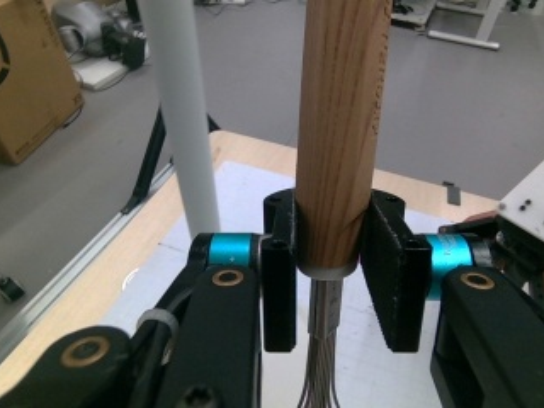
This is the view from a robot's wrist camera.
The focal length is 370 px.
Compared with the surface at (135, 104), is the surface at (419, 175) farther from the camera? (Y/N)
Answer: N
Compared with the surface at (507, 16), is the surface at (80, 160) farther from the camera? (Y/N)
Answer: N
Compared with the surface at (56, 165), is the surface at (405, 194) farther from the camera? (Y/N)
Answer: N
Calculate the distance from the surface at (507, 16) to the surface at (119, 60).
Answer: 295 cm
From where this photo was taken, how far away is the surface at (119, 60)?
Answer: 204 cm
how far is the surface at (405, 194) from the surface at (135, 104) in real life
Answer: 161 cm
The surface at (80, 160) and the surface at (56, 165): distance?
Answer: 9 cm
